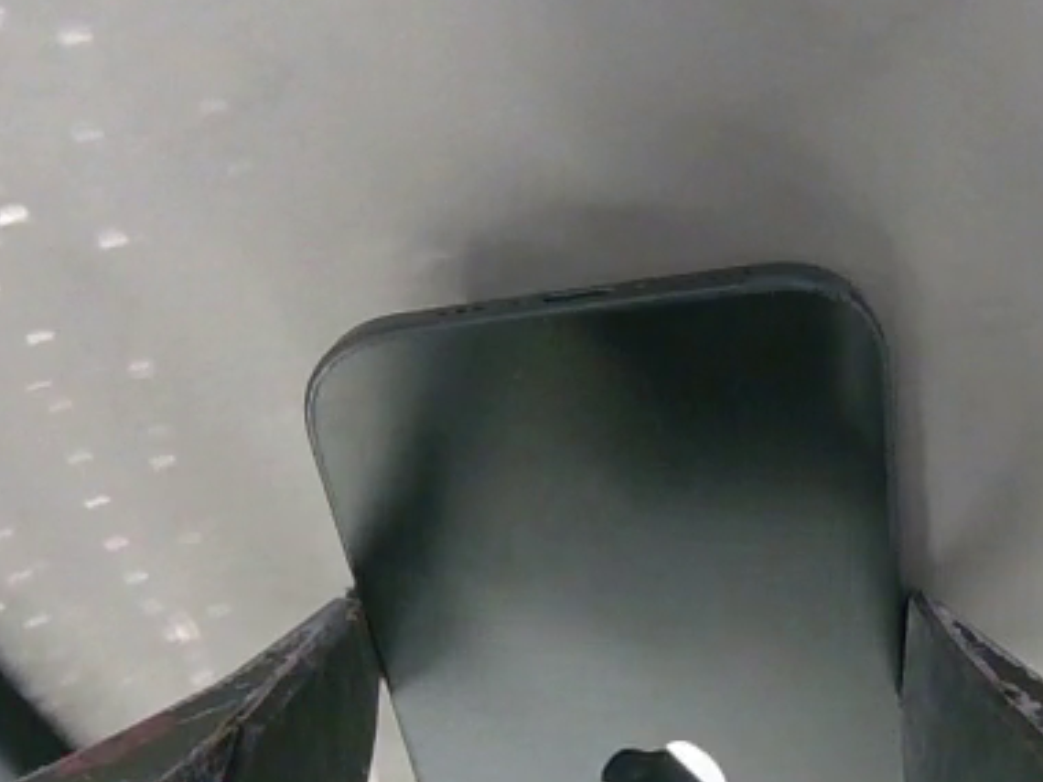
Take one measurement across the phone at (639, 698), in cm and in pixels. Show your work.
Physical size: about 6.9 cm
Edges: (402, 728), (897, 666)
Size in the image = sqrt((897 - 402)^2 + (728 - 666)^2) = 499 px
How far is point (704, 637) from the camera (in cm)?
14.3
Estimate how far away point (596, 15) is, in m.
0.124
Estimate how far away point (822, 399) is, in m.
0.127
